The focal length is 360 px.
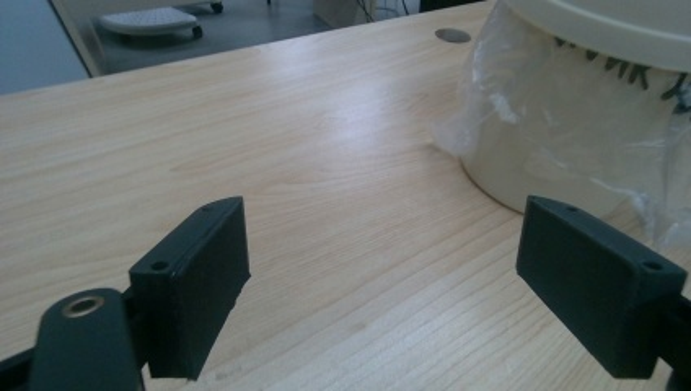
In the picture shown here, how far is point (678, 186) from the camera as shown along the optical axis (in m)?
0.193

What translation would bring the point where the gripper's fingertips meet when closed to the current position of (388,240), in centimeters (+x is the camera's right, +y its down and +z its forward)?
(1.9, 2.2, 12.1)

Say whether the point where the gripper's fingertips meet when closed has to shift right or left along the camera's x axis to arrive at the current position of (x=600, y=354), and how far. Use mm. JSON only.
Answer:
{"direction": "right", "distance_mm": 43}

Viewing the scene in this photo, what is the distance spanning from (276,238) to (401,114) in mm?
181

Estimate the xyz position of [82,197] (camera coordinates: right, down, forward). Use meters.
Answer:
(-0.188, 0.001, 0.250)

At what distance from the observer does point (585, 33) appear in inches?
6.63

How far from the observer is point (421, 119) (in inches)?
13.22

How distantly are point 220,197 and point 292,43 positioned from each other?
0.269 meters

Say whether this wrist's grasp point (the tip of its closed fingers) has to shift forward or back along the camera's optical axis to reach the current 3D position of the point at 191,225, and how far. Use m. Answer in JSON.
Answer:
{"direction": "back", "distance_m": 0.033}

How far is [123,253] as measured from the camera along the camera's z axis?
0.720ft

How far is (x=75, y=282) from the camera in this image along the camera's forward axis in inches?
8.04

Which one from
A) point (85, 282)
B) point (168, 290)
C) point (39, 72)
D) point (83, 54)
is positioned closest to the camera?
point (168, 290)

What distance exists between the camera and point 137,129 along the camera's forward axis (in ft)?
1.008

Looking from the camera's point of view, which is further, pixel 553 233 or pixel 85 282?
pixel 85 282

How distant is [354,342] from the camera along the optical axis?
0.187 meters

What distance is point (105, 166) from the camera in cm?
27.3

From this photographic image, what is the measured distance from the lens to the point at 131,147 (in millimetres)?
291

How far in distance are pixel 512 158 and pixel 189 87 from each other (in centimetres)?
31.1

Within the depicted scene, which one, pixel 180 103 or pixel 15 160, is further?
pixel 180 103

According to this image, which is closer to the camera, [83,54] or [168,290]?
[168,290]

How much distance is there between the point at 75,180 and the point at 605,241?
1.045ft

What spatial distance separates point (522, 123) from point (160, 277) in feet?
0.675

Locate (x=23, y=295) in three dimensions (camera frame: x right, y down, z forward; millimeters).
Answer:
(-181, 56, 198)

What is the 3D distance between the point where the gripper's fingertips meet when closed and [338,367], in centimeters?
10.3

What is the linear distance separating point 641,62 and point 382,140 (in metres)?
0.181

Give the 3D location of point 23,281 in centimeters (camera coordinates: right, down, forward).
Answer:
(-18.7, 5.0, 20.4)

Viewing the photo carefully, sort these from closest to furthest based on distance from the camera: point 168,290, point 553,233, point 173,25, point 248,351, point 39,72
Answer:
point 168,290 → point 553,233 → point 248,351 → point 39,72 → point 173,25
